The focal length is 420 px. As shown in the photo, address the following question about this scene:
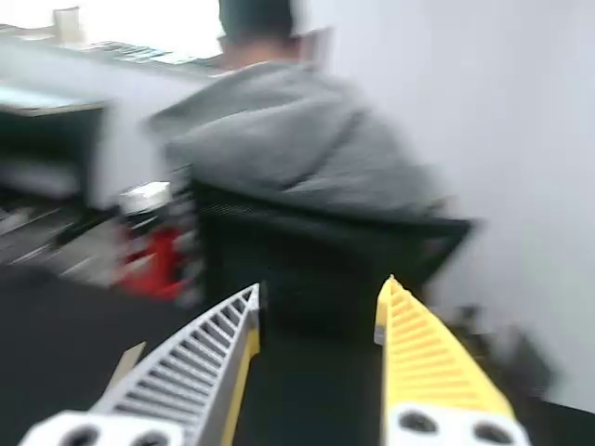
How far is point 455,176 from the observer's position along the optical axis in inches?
65.67

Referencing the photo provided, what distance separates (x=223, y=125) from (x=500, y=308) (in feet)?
4.610

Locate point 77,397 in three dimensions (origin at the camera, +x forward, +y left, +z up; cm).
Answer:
(41.5, 20.5, -17.6)

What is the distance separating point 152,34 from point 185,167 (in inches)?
57.85

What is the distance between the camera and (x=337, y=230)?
0.607m

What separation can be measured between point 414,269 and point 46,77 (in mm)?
1751

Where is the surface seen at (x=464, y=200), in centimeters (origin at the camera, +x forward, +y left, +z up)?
(169.0, -70.7, 7.1)

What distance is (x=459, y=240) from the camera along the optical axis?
62.2 cm

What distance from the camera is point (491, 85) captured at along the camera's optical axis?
5.001 feet

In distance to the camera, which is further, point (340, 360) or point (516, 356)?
point (516, 356)

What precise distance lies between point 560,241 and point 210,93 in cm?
118.1

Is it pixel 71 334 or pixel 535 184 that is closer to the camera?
pixel 71 334

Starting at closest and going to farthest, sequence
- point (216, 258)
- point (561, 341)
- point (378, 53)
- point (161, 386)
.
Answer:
point (161, 386) → point (216, 258) → point (561, 341) → point (378, 53)

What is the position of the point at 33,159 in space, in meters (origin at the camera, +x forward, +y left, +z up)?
(1.783, 1.066, 0.247)

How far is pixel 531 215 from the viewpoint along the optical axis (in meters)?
1.468

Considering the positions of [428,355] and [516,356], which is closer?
[428,355]

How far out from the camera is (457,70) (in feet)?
5.013

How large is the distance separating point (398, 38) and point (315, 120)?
43.00 inches

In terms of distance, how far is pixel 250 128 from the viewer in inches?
23.06

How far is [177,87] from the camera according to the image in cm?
169.4

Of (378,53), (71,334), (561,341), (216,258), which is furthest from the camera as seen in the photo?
(378,53)

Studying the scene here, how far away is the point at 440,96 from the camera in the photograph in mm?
1576

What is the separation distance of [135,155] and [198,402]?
6.240 ft
